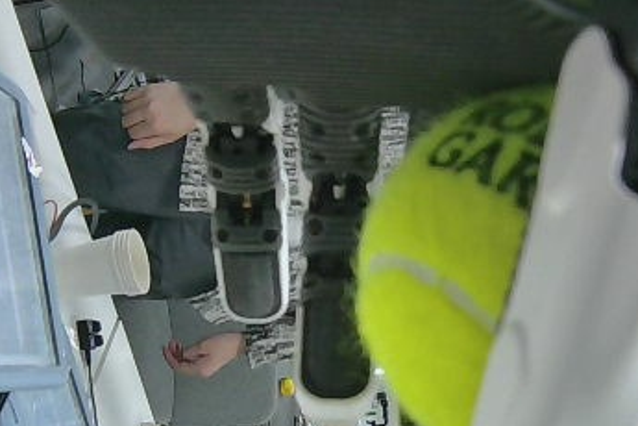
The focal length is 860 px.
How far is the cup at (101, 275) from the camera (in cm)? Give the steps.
Actual size ~ 6.3 cm
Endpoints: (101, 239), (101, 295)
Apparent size = 295 - 239 = 56 px
Distance = focal length * actual size / apparent size = 860 * 6.3 / 56 = 96.8 cm
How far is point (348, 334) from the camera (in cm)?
18.9
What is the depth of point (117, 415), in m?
1.073
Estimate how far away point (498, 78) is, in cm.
9.2
